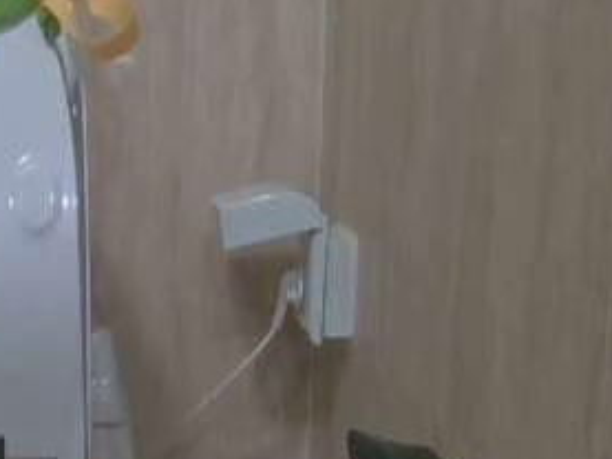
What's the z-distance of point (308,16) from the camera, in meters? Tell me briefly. From where the picture was taken, point (308,16) is about 1.004 meters away.
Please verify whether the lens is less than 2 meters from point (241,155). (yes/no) Yes
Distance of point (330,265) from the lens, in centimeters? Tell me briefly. Relative to the camera, point (330,265) sits at a depth of 88.7 centimeters.
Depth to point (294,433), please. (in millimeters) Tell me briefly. From where the picture was taken, point (294,433) is about 1027 millimeters away.
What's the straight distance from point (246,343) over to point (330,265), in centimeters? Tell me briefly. Going straight from point (246,343) to point (330,265) covers 18.3 centimeters.
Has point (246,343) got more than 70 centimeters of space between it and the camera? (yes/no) Yes
